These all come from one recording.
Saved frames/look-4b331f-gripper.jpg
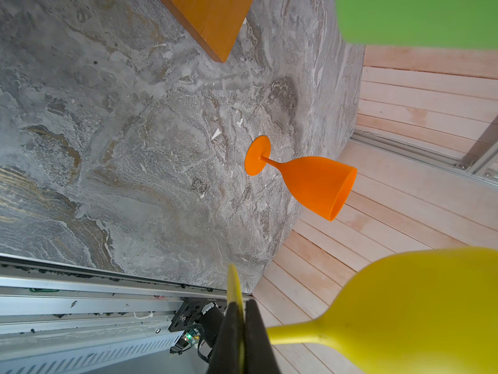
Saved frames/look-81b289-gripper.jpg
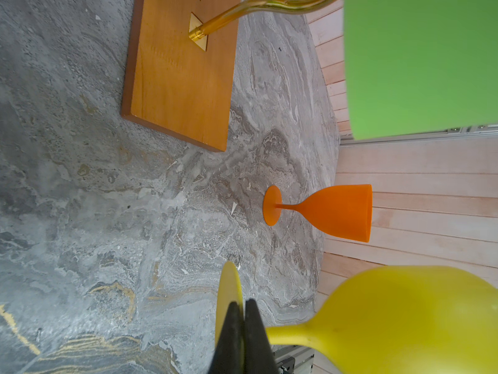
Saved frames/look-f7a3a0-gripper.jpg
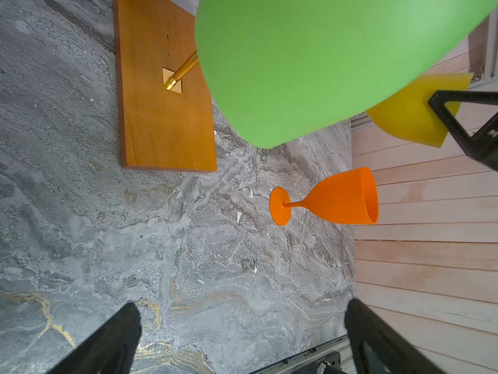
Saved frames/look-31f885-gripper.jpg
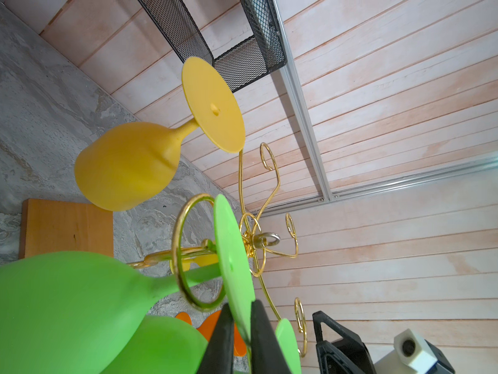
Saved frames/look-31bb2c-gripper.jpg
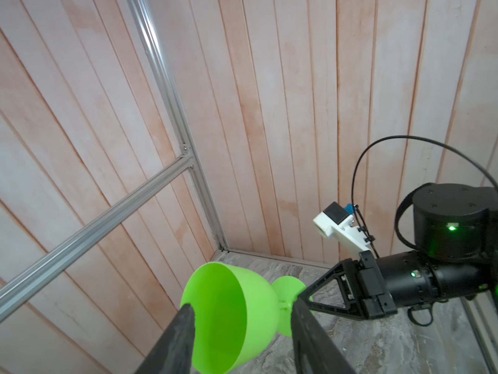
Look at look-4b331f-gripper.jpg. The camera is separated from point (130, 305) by 31 centimetres.
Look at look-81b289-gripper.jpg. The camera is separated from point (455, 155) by 70 centimetres.
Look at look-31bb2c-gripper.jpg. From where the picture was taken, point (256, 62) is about 49 centimetres away.
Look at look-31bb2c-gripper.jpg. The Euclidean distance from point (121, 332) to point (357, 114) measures 74 centimetres.
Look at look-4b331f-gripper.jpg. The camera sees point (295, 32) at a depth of 34 centimetres.
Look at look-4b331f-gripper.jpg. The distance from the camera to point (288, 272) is 76 centimetres.
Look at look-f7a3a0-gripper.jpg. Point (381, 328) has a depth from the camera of 7 centimetres.
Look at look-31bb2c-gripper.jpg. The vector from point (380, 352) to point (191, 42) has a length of 80 centimetres.
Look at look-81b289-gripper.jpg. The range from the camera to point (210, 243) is 28 centimetres.
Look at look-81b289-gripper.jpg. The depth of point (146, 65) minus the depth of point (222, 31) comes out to -7 centimetres.
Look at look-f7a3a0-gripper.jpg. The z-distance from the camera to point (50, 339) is 17 centimetres.
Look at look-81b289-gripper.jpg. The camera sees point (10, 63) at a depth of 13 centimetres.
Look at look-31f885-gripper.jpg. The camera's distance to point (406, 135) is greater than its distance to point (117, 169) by 47 centimetres.
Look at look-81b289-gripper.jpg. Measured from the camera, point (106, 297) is 18 centimetres away.
